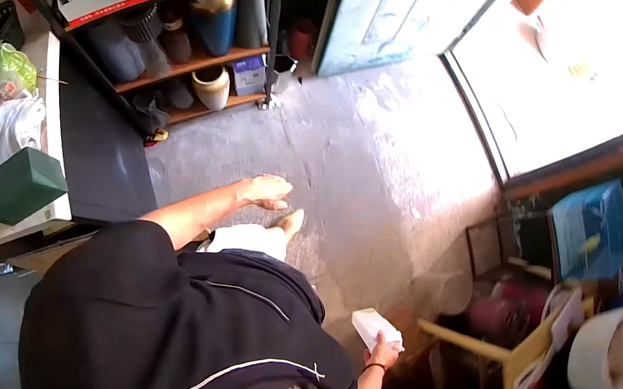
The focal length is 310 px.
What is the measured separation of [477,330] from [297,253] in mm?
924

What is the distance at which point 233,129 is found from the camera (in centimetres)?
137.8

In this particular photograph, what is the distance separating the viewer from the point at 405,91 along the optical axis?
163.4 centimetres

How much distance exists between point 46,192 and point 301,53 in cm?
130.6

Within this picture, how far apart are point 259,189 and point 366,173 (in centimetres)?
104.4

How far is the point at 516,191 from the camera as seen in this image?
5.030 feet

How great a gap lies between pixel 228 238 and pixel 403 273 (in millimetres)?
1099

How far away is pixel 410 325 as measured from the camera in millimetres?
1259

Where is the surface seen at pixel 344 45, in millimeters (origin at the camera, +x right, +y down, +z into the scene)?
(167, -660, 1277)

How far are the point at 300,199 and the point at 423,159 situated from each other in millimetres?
686

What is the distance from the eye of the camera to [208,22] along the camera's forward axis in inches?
29.69

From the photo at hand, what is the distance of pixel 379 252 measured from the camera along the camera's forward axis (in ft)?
4.772

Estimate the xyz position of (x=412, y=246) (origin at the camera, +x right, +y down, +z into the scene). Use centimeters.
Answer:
(51.3, 26.1, 149.9)

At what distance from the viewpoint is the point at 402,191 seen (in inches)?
59.85

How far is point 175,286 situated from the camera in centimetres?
22.0

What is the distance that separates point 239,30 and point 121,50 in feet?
1.240

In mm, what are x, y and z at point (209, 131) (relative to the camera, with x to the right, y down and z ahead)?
(-463, -288, 1356)

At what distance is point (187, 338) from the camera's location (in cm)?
17.7
